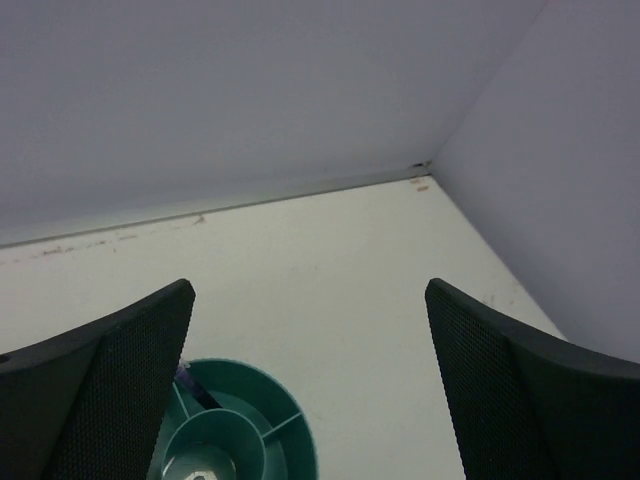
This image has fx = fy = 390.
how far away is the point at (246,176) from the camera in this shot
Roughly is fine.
54 cm
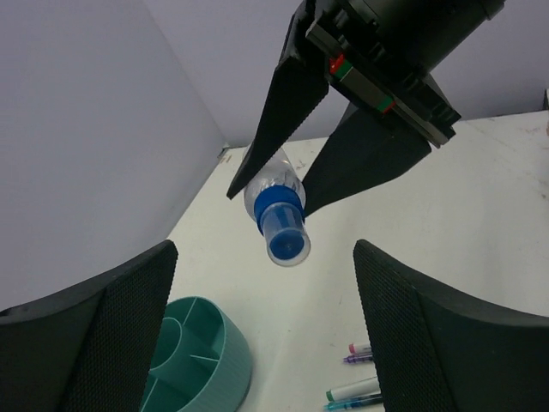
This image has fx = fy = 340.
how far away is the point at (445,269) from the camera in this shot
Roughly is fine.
43 cm
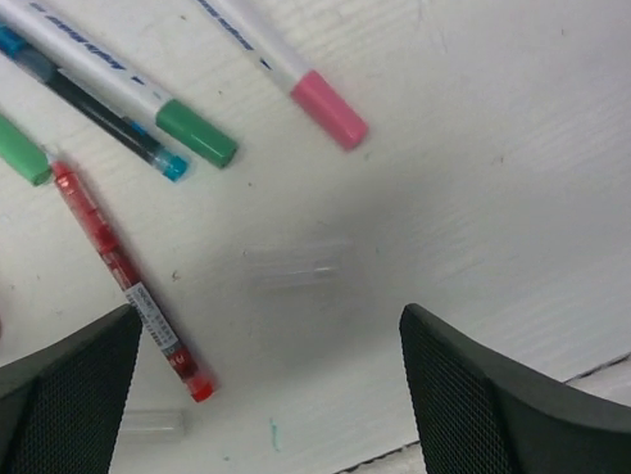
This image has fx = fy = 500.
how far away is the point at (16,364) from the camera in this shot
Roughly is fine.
10 cm
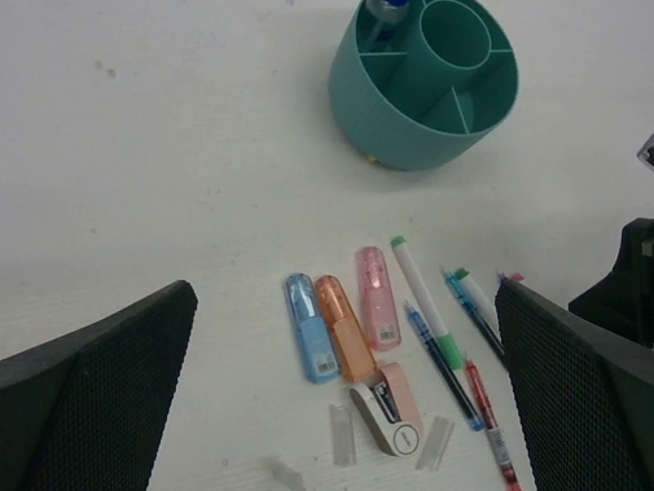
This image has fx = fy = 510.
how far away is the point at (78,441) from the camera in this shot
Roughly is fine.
10 cm
